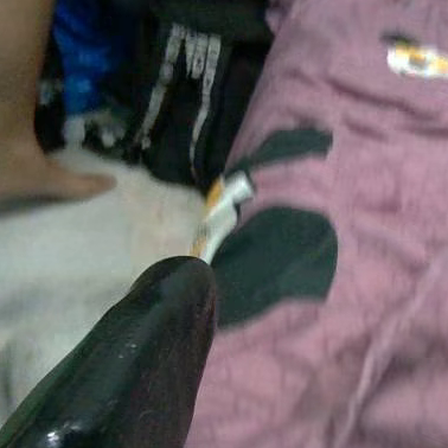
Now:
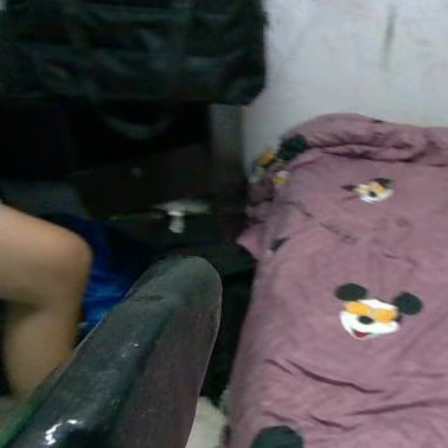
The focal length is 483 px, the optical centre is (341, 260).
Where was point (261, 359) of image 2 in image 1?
[281, 77]
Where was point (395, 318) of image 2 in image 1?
out of view
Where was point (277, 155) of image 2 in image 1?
out of view
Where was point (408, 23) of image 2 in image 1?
out of view
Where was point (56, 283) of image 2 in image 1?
out of view
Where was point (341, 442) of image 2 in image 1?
[386, 148]
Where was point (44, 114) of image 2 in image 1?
out of view
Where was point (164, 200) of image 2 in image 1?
out of view
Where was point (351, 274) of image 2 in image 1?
[401, 28]
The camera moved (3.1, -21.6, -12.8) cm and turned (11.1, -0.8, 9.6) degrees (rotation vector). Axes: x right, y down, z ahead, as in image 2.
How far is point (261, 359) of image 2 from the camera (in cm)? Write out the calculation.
Match in image 1: (281, 77)
Lens distortion: small
Without the rotation = (281, 77) rotated by (-11.1, 0.8, -9.6) degrees = (270, 189)
Disparity in y = 189 - 359 = -170 px
Pixels from centre = 189 - 260 = -71 px
Depth = (focal length * move down - pixels from centre * move ahead) / disparity = (483 * (-21.6) - (-71) * (-12.8)) / (-170) = (-10432.8 - 908.8) / (-170) = -11341.6 / (-170) = 66.7 cm
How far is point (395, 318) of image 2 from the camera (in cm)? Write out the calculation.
Match in image 1: out of view, so can't triangulate
Estimated depth ~ 72.1 cm
